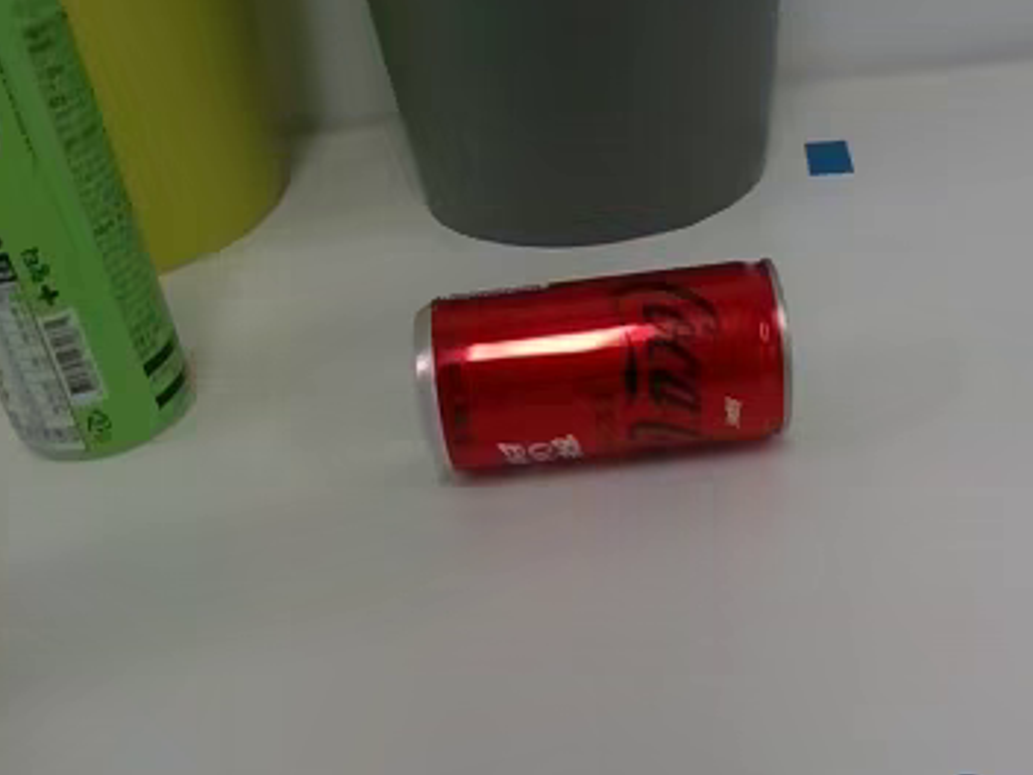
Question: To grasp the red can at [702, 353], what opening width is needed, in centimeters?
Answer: Around 5.2cm, I'd say.

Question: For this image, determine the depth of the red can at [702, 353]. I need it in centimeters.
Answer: Approximately 31.9cm.

